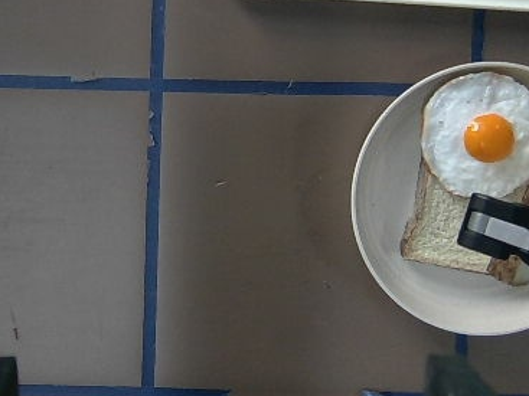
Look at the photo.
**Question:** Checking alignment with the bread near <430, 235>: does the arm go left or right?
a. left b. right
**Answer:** b. right

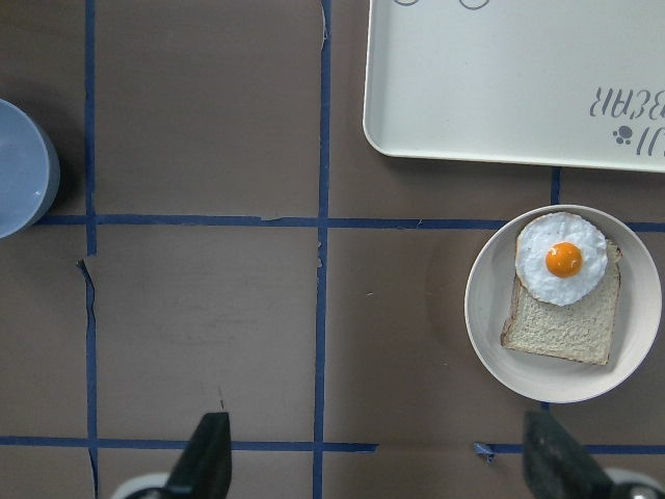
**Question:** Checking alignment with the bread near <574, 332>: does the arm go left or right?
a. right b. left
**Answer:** a. right

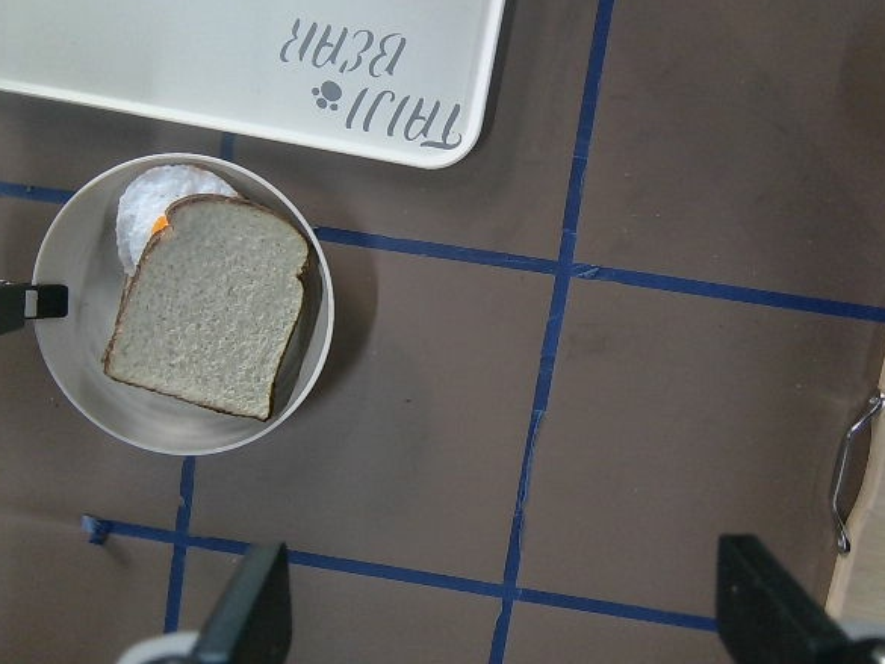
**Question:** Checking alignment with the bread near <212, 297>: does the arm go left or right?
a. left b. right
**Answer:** a. left

